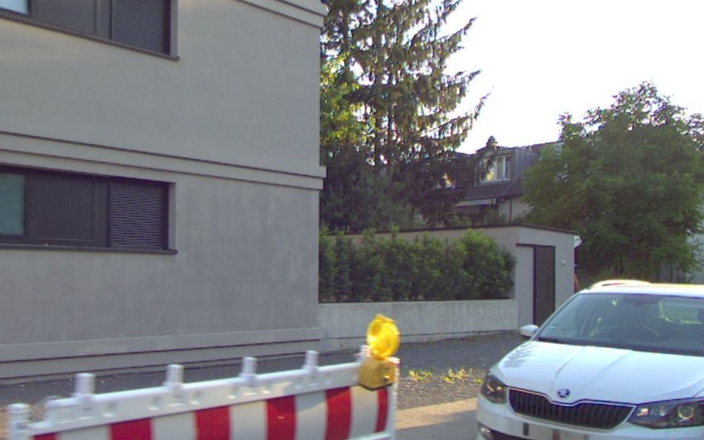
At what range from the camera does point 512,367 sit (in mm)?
5989

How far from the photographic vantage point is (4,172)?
9301mm

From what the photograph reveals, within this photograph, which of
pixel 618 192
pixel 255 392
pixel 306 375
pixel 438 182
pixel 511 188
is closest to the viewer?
pixel 255 392

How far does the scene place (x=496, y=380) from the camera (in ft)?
20.2

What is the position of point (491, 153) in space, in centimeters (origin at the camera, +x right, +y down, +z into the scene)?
(684, -320, 4078)

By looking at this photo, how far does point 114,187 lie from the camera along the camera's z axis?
10618 millimetres

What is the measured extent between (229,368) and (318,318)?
2.76 m

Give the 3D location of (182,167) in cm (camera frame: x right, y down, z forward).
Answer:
(-259, -79, 1135)

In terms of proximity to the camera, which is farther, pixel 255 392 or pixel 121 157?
pixel 121 157

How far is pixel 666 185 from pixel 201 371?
79.2ft

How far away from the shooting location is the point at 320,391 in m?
9.41

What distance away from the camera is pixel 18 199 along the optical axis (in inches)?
371

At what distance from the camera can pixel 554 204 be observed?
3386 cm

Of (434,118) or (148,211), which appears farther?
(434,118)

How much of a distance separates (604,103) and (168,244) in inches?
956

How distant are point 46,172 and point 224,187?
10.3 ft

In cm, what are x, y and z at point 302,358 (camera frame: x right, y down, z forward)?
(-86, 229, 1287)

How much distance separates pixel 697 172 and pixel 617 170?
105 inches

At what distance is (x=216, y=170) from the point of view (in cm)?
1190

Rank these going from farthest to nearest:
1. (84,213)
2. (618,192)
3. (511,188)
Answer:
(511,188)
(618,192)
(84,213)

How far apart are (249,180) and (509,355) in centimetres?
712

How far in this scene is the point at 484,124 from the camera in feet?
122
